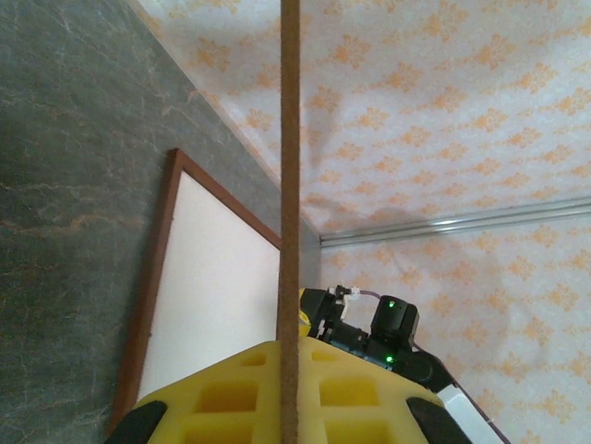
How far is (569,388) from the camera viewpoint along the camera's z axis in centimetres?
70.5

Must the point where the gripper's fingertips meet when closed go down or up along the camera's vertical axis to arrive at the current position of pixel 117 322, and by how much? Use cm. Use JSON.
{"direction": "down", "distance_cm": 6.1}

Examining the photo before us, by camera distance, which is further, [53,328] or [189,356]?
[189,356]

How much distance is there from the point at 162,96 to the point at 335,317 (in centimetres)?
41.6

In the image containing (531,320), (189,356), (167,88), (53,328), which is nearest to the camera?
(53,328)

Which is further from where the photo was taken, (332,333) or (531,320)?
(531,320)

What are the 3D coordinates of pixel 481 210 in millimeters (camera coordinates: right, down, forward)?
(467, -30, 885)

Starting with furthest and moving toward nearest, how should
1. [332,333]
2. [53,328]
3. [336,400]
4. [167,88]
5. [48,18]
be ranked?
[332,333]
[167,88]
[48,18]
[53,328]
[336,400]

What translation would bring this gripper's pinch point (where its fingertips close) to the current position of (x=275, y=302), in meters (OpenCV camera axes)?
(-0.030, 0.113, 0.580)

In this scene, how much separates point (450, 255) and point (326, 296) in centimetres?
46.3

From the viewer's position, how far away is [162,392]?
0.220 ft

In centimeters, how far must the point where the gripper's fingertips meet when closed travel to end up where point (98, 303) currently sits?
30.2

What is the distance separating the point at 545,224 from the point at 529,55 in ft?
1.605

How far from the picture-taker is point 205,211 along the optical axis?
50.6 centimetres

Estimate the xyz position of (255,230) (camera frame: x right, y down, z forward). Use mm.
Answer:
(-63, 14, 640)

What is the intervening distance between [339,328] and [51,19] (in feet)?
1.759

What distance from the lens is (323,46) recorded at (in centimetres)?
50.3

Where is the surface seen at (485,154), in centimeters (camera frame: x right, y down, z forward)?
(37.3, -13.2, 69.4)

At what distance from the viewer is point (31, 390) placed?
0.887 feet

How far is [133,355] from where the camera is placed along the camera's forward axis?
356 mm

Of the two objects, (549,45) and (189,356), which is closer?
(189,356)

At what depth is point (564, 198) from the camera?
82.3 cm

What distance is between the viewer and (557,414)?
695mm

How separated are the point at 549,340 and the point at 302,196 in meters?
0.607

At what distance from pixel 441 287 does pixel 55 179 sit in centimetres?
82.8

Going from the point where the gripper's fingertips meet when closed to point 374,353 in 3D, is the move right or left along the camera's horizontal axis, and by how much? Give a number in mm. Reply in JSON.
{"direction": "right", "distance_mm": 131}

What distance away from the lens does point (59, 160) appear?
1.041 feet
